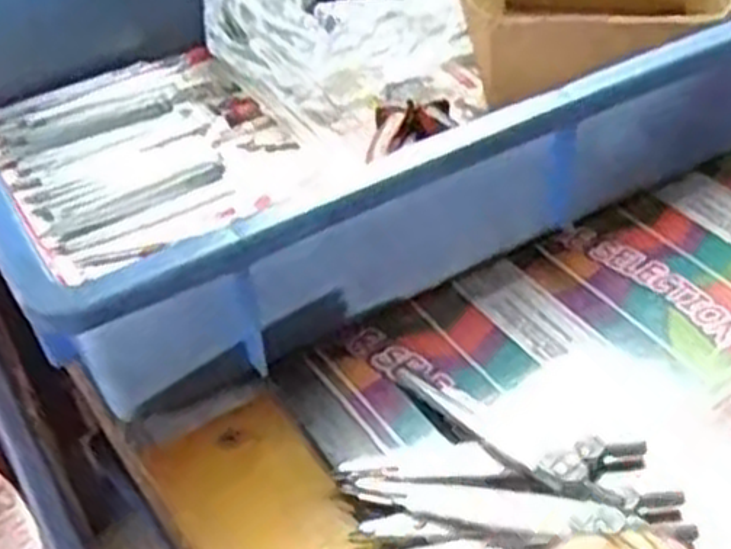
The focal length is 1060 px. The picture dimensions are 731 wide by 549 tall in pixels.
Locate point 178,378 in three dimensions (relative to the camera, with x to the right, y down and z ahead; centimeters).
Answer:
(-7.0, 3.9, 40.3)

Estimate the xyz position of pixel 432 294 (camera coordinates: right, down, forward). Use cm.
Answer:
(2.9, 0.8, 45.5)

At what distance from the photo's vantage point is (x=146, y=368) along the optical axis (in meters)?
0.385

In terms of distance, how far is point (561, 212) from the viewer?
0.465 meters

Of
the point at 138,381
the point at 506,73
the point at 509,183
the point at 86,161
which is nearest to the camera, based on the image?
the point at 138,381

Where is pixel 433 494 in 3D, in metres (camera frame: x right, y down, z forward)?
(0.024, 0.076, 0.364)

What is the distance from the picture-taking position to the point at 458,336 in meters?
0.436

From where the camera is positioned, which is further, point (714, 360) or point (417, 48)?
point (417, 48)

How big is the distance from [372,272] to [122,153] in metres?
0.176

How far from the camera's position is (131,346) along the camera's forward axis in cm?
37.1

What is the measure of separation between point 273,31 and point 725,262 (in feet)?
0.843

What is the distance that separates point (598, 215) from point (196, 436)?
206 mm

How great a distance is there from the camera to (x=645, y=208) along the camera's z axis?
1.622ft

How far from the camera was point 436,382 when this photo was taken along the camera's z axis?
41.3cm

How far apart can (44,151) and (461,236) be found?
23.5cm

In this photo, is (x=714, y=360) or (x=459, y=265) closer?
(x=714, y=360)

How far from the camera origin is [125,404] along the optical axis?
0.397 metres

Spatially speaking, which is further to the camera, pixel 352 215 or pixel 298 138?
pixel 298 138

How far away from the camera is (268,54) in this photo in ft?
1.808

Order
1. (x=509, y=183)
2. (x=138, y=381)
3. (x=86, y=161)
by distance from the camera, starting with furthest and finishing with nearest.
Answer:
(x=86, y=161) > (x=509, y=183) > (x=138, y=381)

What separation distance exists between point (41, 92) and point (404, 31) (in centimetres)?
20.0

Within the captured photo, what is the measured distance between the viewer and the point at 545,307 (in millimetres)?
445

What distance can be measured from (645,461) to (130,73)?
1.208 feet
